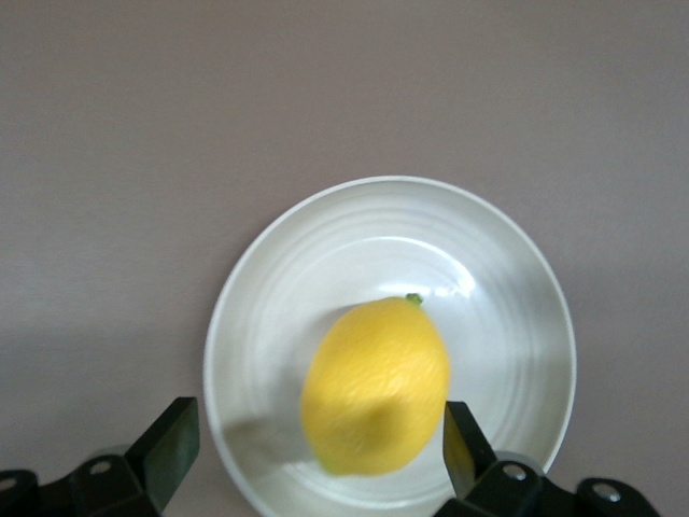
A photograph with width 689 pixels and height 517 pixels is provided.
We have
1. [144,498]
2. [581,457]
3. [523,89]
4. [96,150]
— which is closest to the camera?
[144,498]

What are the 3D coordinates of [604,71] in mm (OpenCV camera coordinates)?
(179, -133, 288)

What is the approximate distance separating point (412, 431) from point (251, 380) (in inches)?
3.34

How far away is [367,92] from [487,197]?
0.099 meters

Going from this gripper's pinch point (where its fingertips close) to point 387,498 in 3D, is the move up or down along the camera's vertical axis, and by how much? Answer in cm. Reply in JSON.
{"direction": "down", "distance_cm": 5.9}

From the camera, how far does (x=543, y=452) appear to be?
0.224m

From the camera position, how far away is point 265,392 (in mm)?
212

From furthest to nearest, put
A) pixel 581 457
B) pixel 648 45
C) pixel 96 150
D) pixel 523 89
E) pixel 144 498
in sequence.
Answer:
pixel 648 45 → pixel 523 89 → pixel 581 457 → pixel 96 150 → pixel 144 498

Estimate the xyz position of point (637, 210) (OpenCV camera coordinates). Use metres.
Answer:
(0.197, -0.036, 0.281)

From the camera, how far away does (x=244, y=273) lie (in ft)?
0.673

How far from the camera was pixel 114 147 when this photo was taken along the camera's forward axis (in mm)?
226

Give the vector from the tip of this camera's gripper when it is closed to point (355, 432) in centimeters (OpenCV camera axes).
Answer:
(1.4, 0.7, 0.5)

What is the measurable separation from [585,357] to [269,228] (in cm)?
21.1

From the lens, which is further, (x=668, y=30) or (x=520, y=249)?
(x=668, y=30)

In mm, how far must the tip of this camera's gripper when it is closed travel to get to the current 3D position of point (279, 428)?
56

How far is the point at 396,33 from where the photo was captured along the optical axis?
10.36 inches

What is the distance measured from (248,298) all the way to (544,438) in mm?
177

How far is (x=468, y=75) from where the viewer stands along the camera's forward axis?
269 mm

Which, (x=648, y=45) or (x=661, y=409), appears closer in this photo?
(x=661, y=409)

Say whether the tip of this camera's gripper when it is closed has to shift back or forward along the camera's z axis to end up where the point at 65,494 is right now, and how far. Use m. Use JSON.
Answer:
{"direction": "back", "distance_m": 0.064}

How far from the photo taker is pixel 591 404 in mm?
258

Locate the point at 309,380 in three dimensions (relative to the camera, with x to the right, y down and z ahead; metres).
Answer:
(-0.017, 0.052, 0.183)

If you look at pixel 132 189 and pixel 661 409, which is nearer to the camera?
pixel 132 189

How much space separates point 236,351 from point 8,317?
0.116m

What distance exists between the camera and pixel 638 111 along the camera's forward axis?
28.9 cm

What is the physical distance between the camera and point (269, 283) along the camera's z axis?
0.711 feet

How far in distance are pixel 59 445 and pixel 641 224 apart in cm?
36.8
